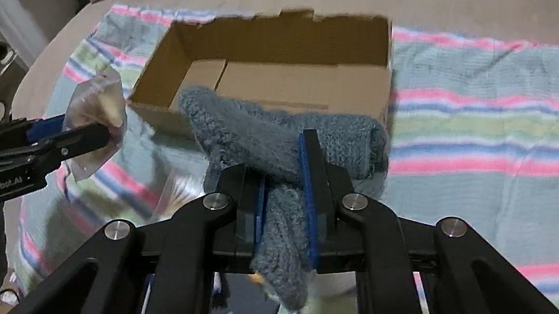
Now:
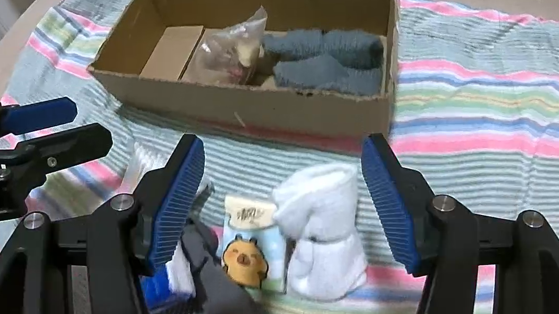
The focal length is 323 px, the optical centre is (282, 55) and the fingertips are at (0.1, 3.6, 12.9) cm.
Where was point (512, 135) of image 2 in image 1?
[496, 157]
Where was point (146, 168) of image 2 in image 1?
[180, 187]
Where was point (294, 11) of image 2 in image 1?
[304, 47]
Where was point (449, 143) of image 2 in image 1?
[438, 165]
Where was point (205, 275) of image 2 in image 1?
[229, 275]
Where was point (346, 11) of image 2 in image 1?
[350, 47]
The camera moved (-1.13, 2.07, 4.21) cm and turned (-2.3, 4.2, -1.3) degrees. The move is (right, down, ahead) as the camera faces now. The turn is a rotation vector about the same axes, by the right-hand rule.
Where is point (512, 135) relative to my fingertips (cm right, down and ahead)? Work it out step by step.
Same point in image 1: (496, 157)
Lens distortion: too large to triangulate
Depth ≈ 18.8 cm
Right of the camera ≈ 16.8 cm
Down from the camera ≈ 5.9 cm
From the fingertips = (right, down, depth) - fingertips = (16.8, 5.9, 18.8) - (0.1, 3.6, 12.9) = (16.7, 2.3, 5.9) cm
Would the fingertips close on that exact spot? no
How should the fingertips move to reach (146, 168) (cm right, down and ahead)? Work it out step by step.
Same point in image 1: (180, 187)
Lens distortion: too large to triangulate
Depth ≈ 21.4 cm
Right of the camera ≈ -10.1 cm
Down from the camera ≈ 8.4 cm
From the fingertips = (right, down, depth) - fingertips = (-10.1, 8.4, 21.4) - (0.1, 3.6, 12.9) = (-10.2, 4.8, 8.5) cm
Would the fingertips close on that exact spot? no
